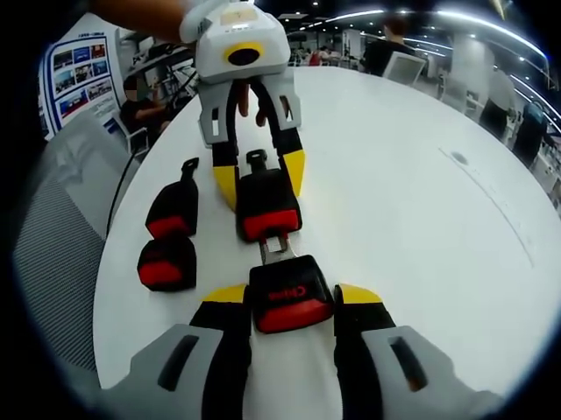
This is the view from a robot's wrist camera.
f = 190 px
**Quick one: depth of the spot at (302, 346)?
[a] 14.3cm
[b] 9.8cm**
b

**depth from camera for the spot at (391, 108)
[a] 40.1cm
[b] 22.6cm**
a

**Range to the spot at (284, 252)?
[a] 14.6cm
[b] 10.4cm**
a

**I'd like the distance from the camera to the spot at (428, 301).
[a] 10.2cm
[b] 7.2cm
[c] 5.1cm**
a

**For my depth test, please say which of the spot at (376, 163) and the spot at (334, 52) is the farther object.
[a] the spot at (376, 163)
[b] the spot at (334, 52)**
b

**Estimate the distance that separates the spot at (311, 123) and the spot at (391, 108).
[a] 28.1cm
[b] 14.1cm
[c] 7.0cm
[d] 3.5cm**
a

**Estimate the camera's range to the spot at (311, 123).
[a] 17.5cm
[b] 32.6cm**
b

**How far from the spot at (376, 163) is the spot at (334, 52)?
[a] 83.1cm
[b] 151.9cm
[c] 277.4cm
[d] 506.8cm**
d

